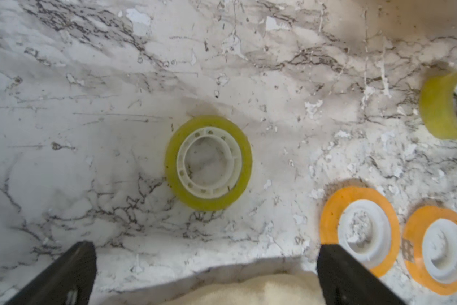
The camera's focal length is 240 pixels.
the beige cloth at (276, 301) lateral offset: 0.039 m right.
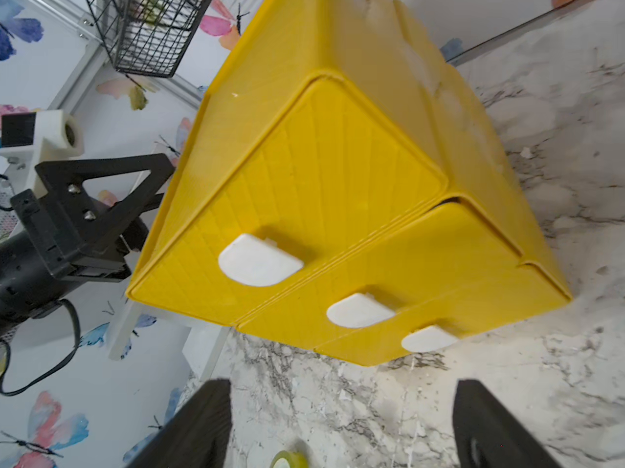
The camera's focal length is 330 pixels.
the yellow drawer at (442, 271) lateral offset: 0.059 m right.
